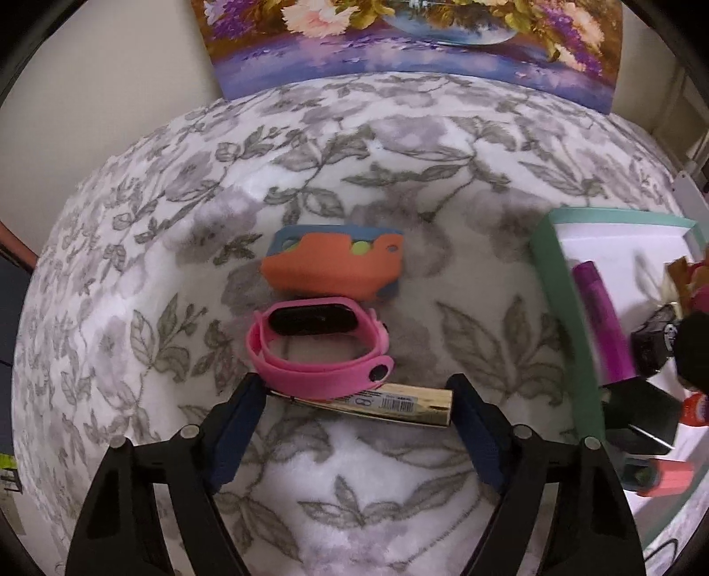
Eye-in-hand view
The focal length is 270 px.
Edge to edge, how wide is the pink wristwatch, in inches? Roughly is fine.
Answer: 2 in
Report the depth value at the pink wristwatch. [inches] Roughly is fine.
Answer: 5 in
